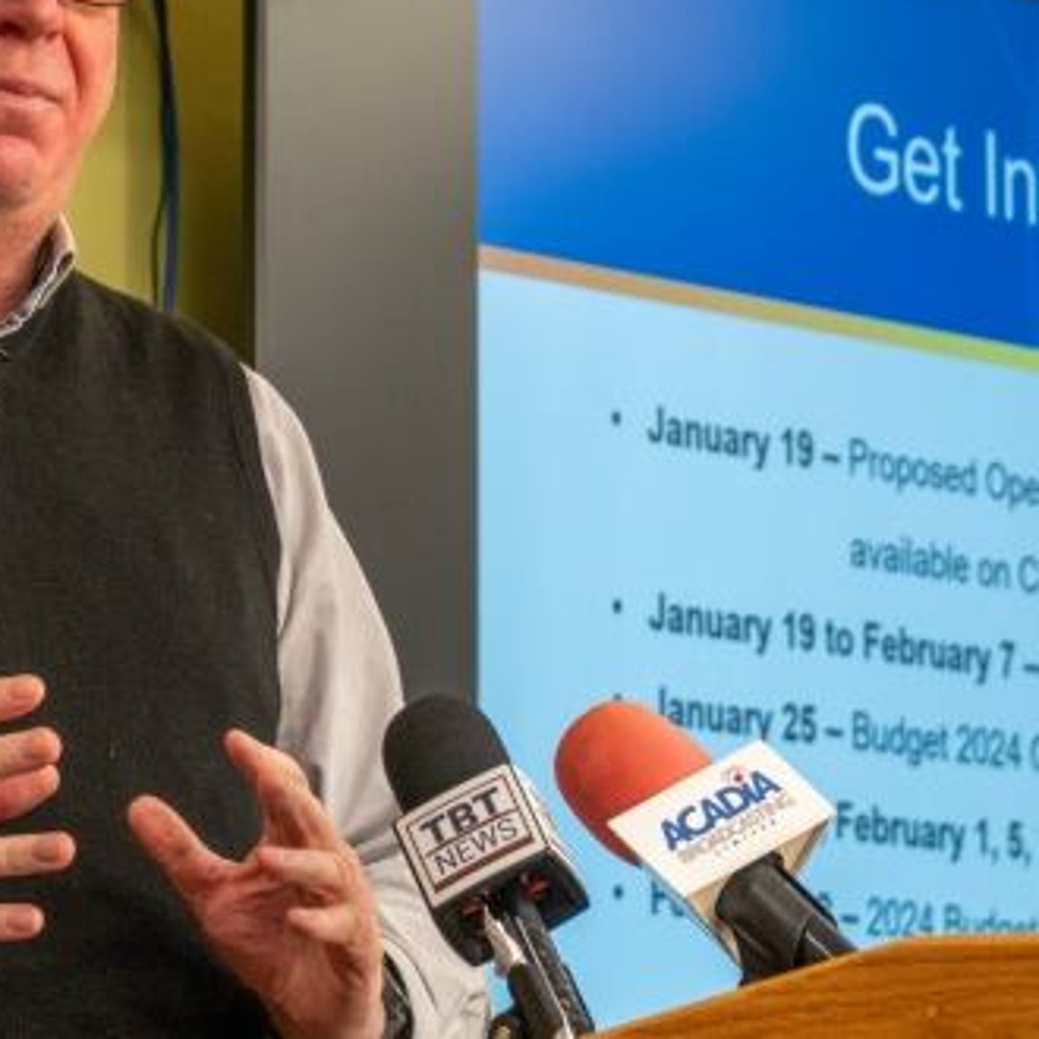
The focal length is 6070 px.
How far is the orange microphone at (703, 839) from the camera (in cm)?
244.6
